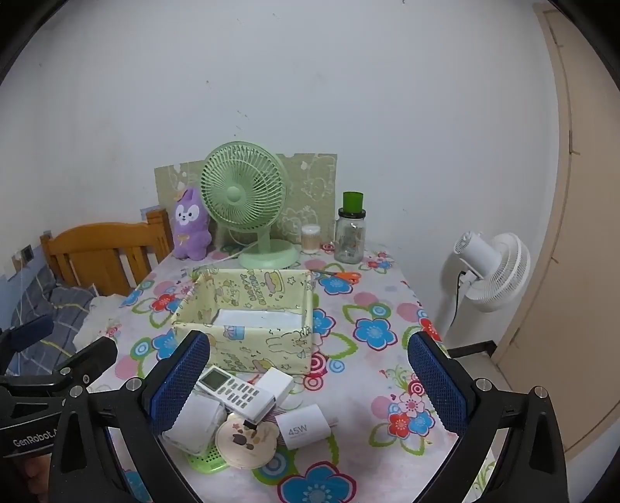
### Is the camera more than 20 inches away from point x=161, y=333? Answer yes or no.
No.

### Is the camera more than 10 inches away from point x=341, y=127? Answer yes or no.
Yes.

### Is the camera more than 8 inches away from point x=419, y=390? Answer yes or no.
Yes.

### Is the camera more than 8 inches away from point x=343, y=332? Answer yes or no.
Yes.

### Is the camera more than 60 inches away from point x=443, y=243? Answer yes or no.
No.

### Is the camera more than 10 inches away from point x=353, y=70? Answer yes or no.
Yes.

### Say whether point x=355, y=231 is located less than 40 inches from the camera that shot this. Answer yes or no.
Yes.

